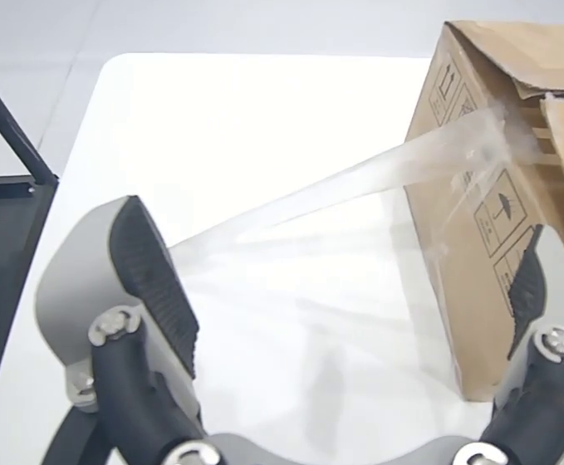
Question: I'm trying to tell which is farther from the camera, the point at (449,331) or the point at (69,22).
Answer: The point at (69,22)

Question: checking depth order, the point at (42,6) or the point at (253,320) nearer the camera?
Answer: The point at (253,320)

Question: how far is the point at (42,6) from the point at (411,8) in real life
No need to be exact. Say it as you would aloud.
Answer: Five feet

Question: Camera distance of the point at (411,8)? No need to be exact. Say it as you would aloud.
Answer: Six feet

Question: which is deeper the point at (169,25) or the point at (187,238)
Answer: The point at (169,25)

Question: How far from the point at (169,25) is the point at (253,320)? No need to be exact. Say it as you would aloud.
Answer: Five feet

